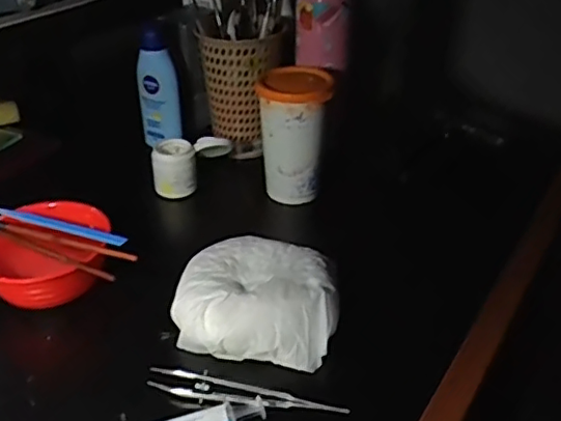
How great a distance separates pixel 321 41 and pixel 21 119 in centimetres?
40.5

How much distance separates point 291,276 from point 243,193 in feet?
0.674

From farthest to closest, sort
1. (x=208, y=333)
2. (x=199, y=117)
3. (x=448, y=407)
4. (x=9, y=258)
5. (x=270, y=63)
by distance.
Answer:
1. (x=199, y=117)
2. (x=270, y=63)
3. (x=9, y=258)
4. (x=208, y=333)
5. (x=448, y=407)

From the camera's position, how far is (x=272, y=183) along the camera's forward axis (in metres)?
0.640

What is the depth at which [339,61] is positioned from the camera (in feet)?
2.203

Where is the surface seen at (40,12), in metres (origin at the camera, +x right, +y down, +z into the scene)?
(-0.238, -0.196, 0.610)

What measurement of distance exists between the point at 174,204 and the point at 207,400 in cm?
28.0

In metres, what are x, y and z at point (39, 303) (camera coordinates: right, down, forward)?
(-0.191, 0.074, 0.488)

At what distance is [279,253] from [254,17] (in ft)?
1.090

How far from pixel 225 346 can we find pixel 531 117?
76.6 cm

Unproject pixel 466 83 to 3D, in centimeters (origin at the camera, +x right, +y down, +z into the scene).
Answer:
(32.4, -22.2, 109.3)

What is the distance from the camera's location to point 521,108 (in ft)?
3.309

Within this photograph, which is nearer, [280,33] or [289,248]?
[289,248]

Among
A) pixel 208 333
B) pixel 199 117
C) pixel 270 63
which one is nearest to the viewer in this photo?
pixel 208 333

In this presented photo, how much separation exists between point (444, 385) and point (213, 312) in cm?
16.6

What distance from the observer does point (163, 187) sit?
2.103 feet

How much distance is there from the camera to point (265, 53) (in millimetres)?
653

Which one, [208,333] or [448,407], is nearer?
[448,407]

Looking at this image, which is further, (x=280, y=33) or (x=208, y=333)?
(x=280, y=33)

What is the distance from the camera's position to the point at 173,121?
2.344ft

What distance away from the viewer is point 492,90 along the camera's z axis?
3.423ft

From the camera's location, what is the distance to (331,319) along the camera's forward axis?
0.462 meters

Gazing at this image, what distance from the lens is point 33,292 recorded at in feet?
1.590
